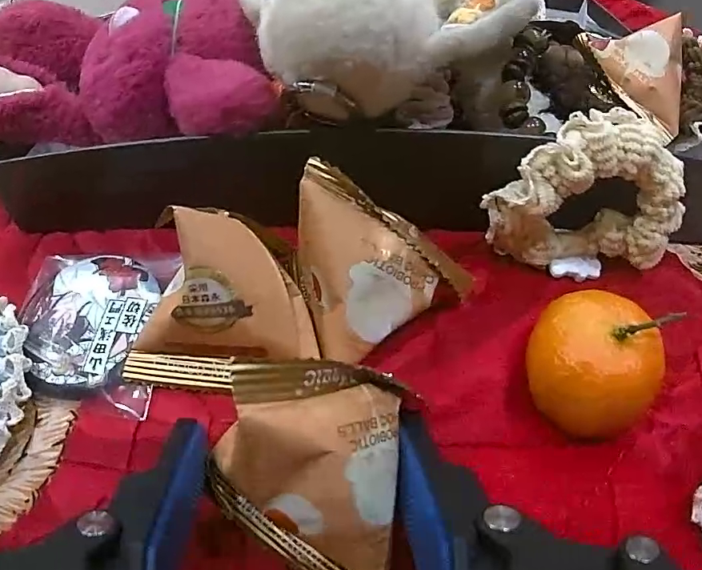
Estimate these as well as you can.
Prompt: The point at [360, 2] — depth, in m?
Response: 0.117 metres

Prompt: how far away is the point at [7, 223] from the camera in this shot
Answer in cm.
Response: 19.1 centimetres

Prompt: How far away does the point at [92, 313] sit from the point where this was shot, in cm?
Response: 14.7 centimetres

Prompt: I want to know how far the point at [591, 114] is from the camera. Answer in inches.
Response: 5.0 inches

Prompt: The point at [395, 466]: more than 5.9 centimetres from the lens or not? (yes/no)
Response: yes

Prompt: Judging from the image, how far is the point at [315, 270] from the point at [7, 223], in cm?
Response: 16.7 centimetres

